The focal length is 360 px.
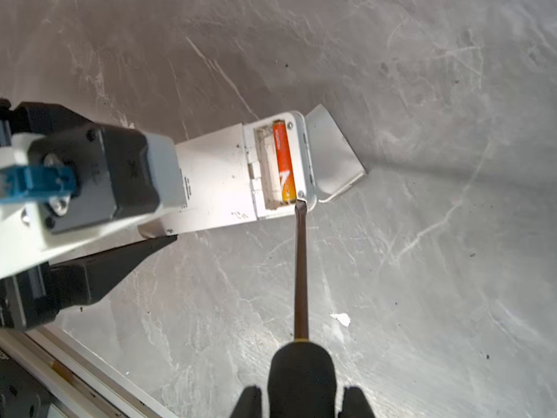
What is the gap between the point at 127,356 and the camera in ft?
1.074

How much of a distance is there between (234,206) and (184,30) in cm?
18.6

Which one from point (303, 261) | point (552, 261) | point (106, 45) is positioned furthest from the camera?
point (106, 45)

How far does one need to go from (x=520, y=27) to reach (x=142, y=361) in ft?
1.170

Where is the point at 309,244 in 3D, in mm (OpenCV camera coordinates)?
(22, 23, 251)

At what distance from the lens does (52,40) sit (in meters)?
0.412

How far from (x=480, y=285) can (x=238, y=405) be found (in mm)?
168

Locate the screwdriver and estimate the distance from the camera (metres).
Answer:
(301,266), 0.150 metres

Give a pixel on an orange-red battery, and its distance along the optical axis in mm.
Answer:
[282, 159], 205 mm

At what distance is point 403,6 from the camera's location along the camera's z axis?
0.230 metres

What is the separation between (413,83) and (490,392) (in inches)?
6.90

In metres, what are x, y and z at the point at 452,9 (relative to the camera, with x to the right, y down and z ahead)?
(0.109, -0.117, 0.215)

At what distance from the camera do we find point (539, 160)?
189mm

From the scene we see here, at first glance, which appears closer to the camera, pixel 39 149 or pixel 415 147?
pixel 39 149

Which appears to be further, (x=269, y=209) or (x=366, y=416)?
(x=269, y=209)

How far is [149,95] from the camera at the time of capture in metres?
0.335

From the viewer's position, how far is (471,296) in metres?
0.201

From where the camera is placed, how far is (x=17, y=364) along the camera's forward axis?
401 millimetres

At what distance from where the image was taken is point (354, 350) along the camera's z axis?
23.1cm

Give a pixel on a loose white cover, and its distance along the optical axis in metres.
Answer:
(334,154), 0.246 metres
